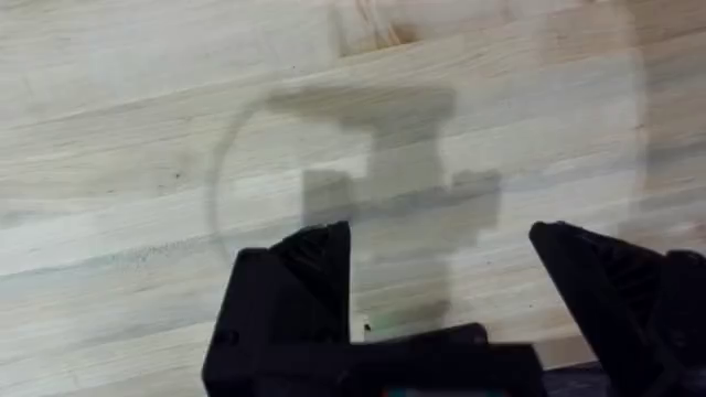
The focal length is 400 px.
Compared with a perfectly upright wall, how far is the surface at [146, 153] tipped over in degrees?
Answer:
90
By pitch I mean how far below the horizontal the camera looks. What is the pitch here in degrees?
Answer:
80
